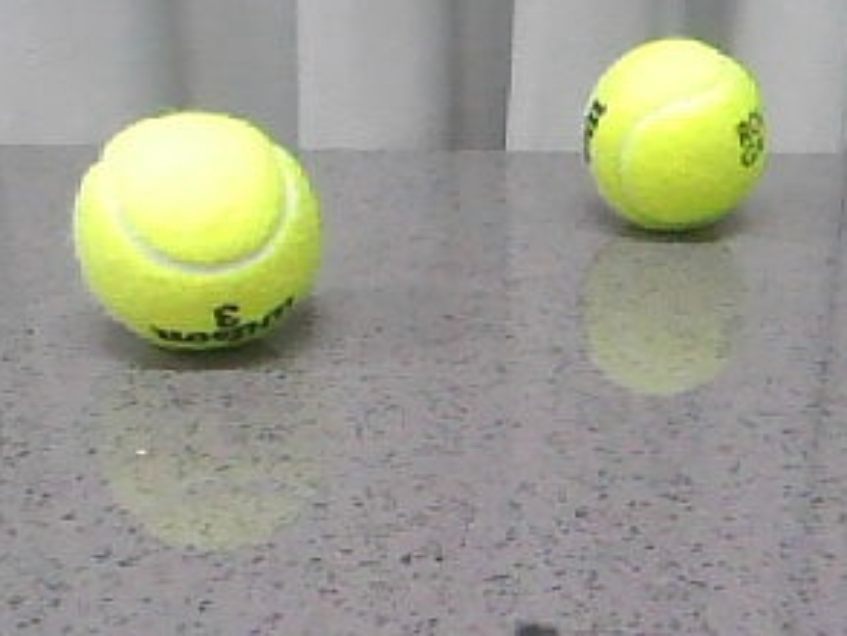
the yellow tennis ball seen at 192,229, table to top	6.6 centimeters
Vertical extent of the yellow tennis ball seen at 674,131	6.3 centimeters
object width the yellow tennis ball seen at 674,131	6.5 centimeters
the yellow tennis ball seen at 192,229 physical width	6.7 centimeters
